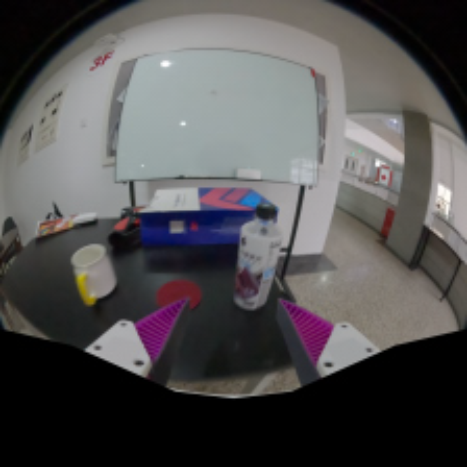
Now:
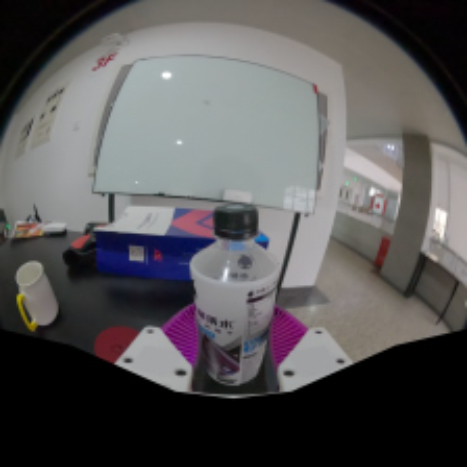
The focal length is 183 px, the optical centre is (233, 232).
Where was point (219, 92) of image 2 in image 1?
[224, 82]
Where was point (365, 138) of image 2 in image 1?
[367, 112]
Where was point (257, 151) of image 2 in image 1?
[263, 132]
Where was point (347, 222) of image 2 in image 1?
[353, 192]
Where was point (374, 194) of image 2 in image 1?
[380, 166]
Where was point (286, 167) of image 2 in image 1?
[290, 146]
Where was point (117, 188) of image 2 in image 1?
[139, 175]
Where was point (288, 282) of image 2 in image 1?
[298, 250]
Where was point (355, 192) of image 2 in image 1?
[361, 163]
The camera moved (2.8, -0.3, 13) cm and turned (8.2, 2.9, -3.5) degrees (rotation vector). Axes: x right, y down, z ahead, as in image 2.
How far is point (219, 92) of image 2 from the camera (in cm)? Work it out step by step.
In image 1: (224, 82)
Lens distortion: too large to triangulate
Depth ≈ 73.8 cm
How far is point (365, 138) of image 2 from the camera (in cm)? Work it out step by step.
In image 1: (367, 112)
Lens distortion: too large to triangulate
Depth ≈ 284.2 cm
